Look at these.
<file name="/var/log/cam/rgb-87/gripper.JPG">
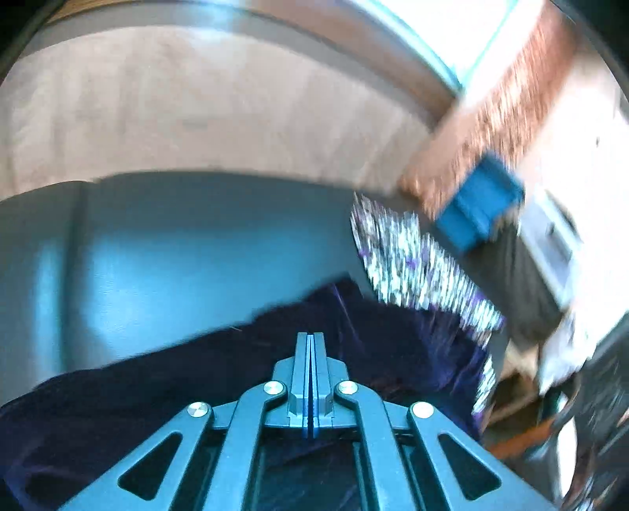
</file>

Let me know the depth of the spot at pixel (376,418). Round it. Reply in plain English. Maybe 6 cm.
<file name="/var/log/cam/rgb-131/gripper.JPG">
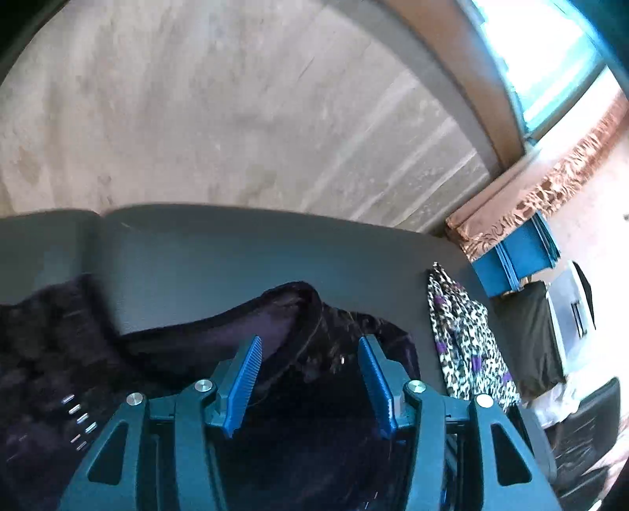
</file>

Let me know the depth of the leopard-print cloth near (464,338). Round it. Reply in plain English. That's 33 cm.
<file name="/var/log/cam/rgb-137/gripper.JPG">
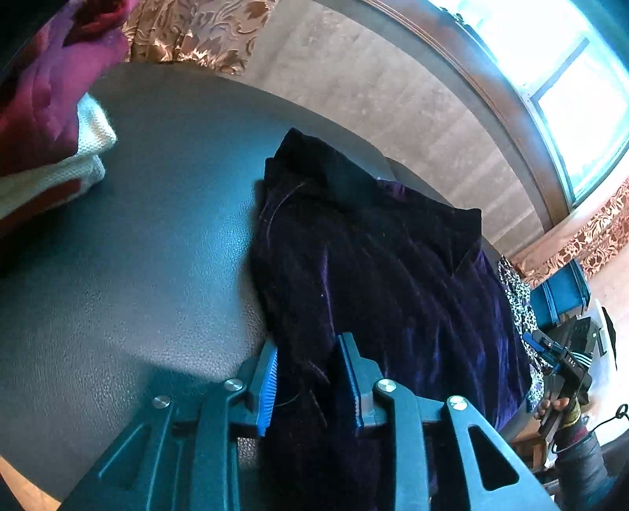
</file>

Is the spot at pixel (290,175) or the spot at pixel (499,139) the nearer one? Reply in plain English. The spot at pixel (290,175), it seems.
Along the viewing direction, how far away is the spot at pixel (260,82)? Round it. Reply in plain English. Roughly 48 cm from the viewpoint.
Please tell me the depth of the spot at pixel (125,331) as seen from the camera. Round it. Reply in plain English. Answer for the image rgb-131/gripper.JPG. Maybe 12 cm.
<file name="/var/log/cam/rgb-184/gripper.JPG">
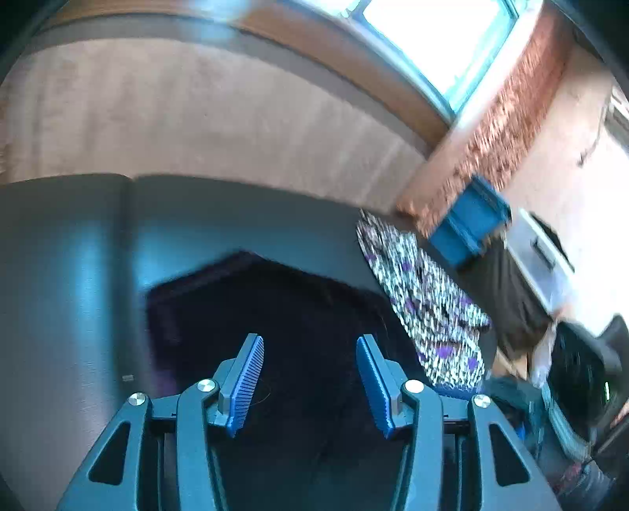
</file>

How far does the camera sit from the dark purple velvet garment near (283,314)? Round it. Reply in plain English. Somewhere near 28 cm.
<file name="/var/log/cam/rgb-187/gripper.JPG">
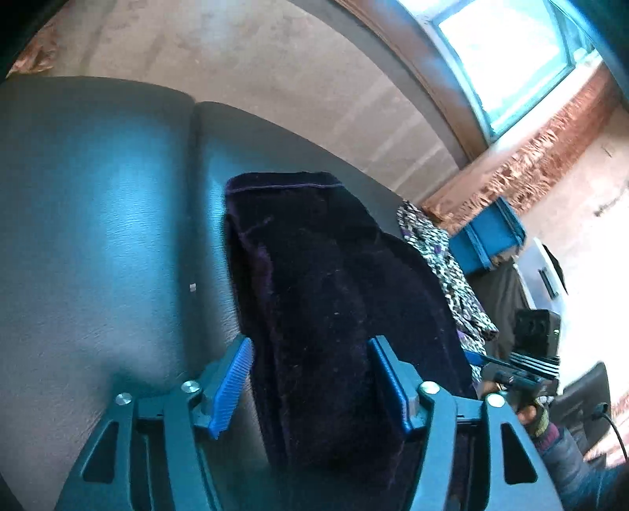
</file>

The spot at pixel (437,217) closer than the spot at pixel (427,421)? No.
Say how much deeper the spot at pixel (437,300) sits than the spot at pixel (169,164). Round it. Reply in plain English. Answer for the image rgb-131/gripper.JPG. That's about 5 cm.
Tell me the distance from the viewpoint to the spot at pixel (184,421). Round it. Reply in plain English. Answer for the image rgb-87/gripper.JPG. The depth is 6 cm.
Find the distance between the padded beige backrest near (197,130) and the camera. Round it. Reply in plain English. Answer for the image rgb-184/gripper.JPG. Its depth is about 50 cm.
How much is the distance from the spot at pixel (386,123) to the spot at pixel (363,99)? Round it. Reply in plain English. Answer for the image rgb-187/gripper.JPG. Close to 13 cm.
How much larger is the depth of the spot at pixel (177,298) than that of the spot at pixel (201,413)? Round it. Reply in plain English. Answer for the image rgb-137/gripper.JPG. Depth difference is 5 cm.
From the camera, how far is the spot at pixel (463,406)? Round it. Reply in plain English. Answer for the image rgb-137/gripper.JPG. It's about 6 cm away.
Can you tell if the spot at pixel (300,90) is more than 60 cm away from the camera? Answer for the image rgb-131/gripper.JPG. No.
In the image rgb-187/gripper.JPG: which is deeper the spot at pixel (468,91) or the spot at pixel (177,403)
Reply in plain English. The spot at pixel (468,91) lies farther out.
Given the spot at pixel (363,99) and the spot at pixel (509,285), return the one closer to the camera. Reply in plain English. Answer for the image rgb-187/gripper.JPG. The spot at pixel (363,99) is nearer.
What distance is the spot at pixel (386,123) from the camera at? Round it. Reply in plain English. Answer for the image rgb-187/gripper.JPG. 67 cm from the camera.
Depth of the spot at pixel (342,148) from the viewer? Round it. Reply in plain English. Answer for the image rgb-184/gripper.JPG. The spot at pixel (342,148) sits about 78 cm away.
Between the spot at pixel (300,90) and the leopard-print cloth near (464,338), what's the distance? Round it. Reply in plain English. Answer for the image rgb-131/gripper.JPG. Around 47 cm, point to point.
